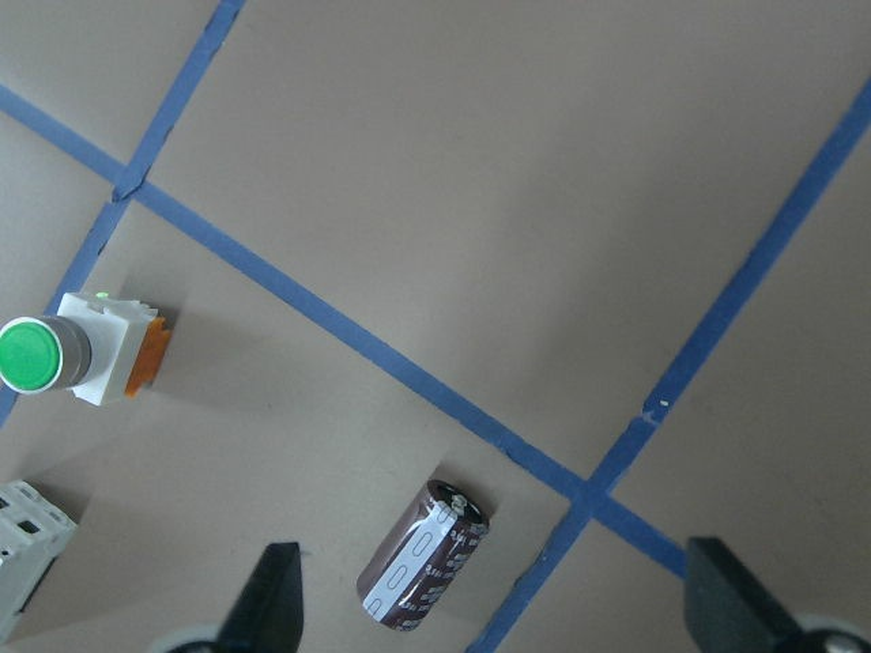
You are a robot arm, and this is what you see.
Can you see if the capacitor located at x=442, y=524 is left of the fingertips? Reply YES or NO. YES
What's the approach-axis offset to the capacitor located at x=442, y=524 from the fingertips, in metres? 0.07
